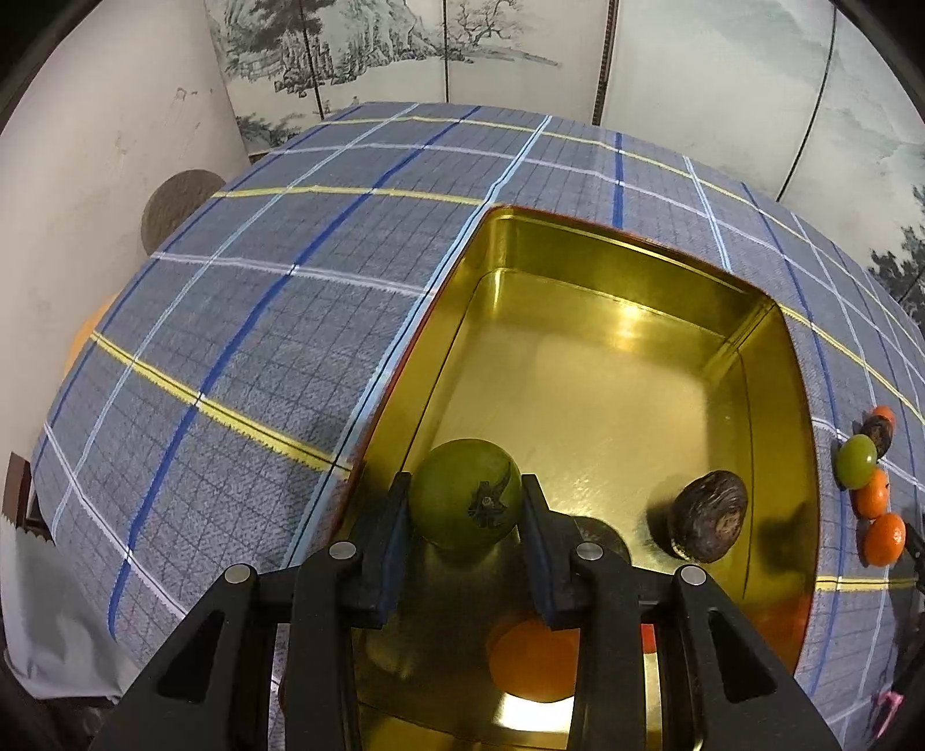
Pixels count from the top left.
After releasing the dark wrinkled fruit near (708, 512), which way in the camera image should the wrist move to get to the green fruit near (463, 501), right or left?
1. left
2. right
1.
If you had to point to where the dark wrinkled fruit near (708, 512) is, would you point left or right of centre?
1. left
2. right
2.
